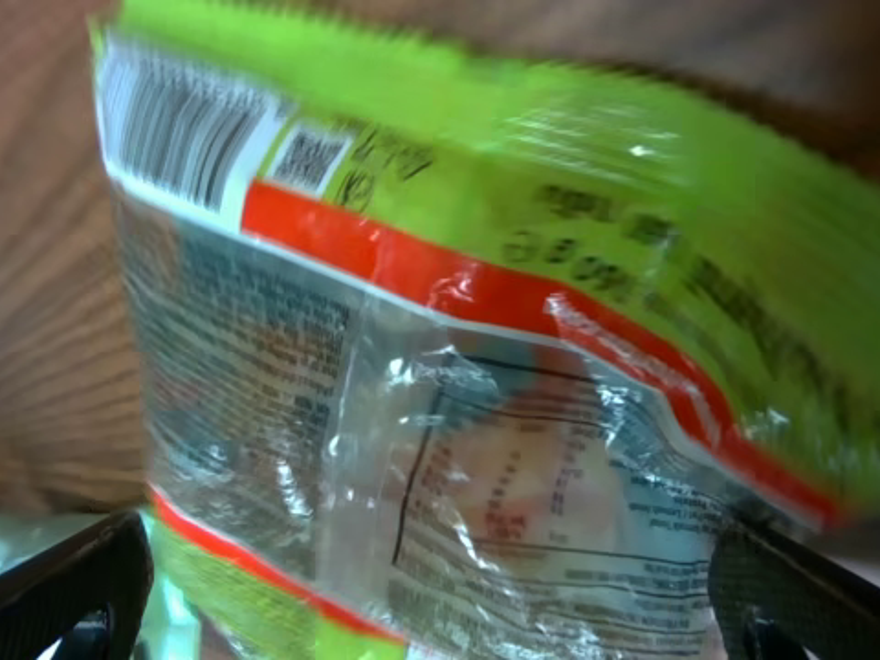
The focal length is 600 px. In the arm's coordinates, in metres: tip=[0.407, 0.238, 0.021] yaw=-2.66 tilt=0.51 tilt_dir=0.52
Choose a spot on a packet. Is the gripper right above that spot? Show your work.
Packet: at (545, 327)
Where the gripper would land: (440, 527)
Offset right in the image ≈ 0.012 m
Offset up in the image ≈ 0.036 m
Image right, in the arm's axes = (cos(yaw), sin(yaw)) = (cos(-2.66), sin(-2.66)) = (-0.886, -0.463)
Image up, in the arm's axes = (-sin(yaw), cos(yaw)) = (0.463, -0.886)
Move = offset right × image right + offset up × image up = 0.012 × (-0.886, -0.463) + 0.036 × (0.463, -0.886) = (0.006, -0.037) m
Goal = tip + move = (0.407, 0.238) + (0.006, -0.037) = (0.413, 0.201) m
Length of the move = √(0.006² + (-0.037)²) = 0.037 m
Lined up (within 0.02 m)? 0.037 ≥ 0.02, so no
